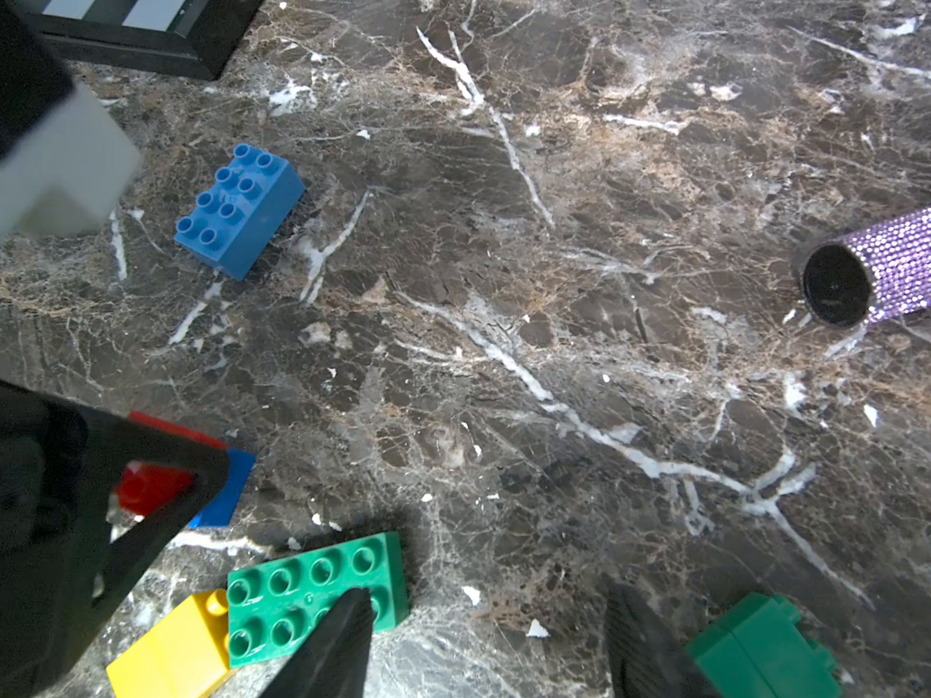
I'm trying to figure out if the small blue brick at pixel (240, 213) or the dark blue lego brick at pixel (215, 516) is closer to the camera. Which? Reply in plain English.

In this photo, of the small blue brick at pixel (240, 213) and the dark blue lego brick at pixel (215, 516), the one closer to the camera is the dark blue lego brick.

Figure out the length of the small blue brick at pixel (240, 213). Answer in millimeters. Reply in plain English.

The maximum extent of the small blue brick at pixel (240, 213) is roughly 64 mm.

